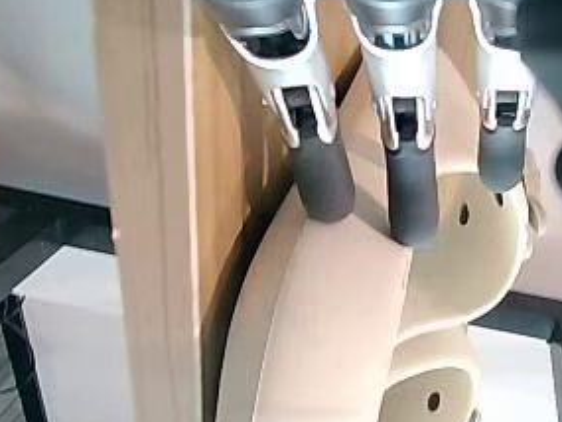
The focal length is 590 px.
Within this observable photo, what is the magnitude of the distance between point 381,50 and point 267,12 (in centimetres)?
2.2

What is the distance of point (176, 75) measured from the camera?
0.088m

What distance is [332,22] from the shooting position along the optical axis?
15.0cm

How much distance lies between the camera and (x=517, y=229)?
19.7 centimetres

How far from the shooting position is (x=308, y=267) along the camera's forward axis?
11.6 cm

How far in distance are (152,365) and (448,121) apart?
0.304 ft

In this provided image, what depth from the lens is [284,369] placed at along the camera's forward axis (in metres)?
0.112

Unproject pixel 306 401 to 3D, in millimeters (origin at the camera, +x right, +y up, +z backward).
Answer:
(4, -37, -114)

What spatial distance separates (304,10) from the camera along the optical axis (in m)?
0.089

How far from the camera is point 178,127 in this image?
9.1cm

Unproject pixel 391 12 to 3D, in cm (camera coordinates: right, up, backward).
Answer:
(1.6, 2.8, -8.7)

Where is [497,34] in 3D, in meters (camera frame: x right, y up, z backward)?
(0.035, 0.029, -0.095)

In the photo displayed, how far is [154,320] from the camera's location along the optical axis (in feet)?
0.352

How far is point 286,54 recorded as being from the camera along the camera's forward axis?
0.095 metres
